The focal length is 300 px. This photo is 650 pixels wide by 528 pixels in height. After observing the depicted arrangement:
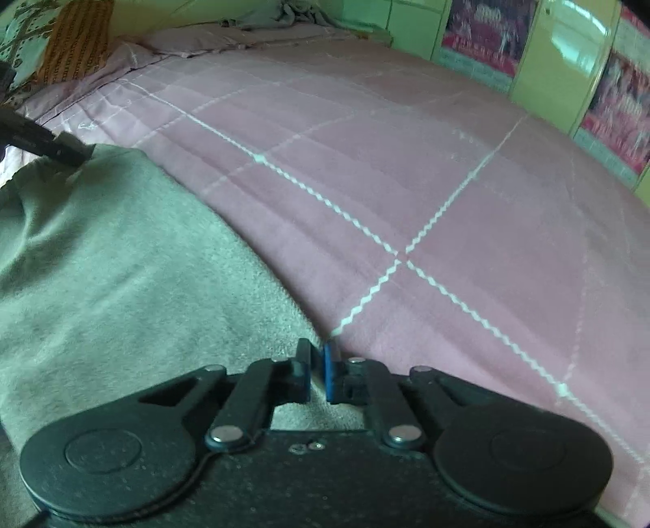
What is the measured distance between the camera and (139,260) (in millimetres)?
205

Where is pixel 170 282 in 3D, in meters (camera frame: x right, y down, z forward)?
(-0.107, 0.003, 0.197)

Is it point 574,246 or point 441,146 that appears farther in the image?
point 441,146

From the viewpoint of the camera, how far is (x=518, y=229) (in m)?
0.267

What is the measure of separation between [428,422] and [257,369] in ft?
0.179

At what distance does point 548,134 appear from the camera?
0.538 metres

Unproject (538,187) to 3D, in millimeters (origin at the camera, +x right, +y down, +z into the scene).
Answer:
(308, -129, 336)

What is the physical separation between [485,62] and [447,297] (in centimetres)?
138.4

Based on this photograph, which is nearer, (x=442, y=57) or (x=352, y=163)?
(x=352, y=163)

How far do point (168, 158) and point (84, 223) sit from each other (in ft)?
0.398

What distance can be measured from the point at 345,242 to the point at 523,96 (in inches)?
53.69

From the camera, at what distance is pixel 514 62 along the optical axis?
0.859 m

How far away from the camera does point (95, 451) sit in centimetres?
4.1

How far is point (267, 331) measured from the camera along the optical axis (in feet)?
0.577

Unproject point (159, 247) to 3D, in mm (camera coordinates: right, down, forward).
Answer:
(-127, -24, 214)

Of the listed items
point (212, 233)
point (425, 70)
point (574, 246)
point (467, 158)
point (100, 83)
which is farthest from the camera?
point (425, 70)

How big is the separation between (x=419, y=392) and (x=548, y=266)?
0.263 metres

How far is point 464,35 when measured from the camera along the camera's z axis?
918 mm

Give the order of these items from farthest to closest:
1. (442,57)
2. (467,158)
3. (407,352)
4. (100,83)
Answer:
(442,57) > (100,83) > (467,158) > (407,352)

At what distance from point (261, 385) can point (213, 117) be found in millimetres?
371

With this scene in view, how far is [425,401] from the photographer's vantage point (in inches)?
2.83

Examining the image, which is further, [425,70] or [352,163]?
[425,70]

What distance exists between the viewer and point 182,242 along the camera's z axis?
217 mm
